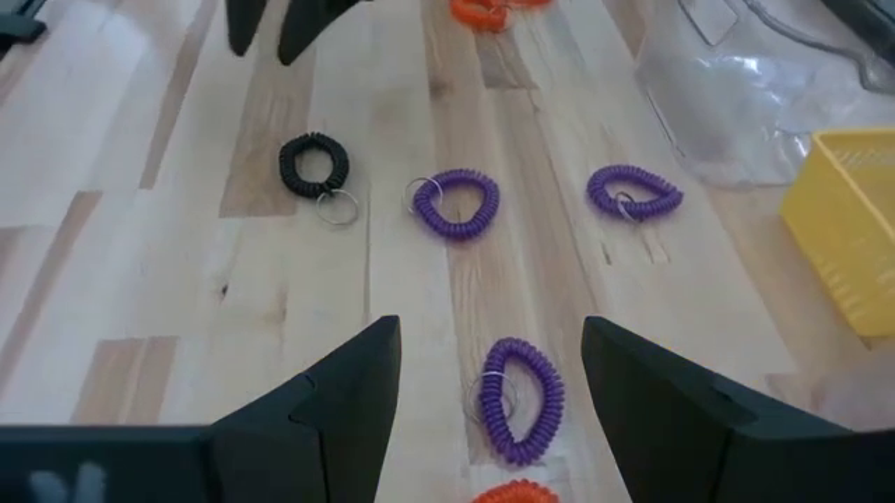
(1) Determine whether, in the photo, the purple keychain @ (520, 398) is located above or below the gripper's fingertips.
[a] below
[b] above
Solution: a
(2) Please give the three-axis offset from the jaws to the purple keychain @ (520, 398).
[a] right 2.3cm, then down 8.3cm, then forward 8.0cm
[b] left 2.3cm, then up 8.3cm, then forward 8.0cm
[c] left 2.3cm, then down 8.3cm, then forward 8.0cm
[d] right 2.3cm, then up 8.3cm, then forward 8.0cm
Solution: a
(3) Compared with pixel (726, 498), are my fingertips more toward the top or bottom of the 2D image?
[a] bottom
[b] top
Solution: b
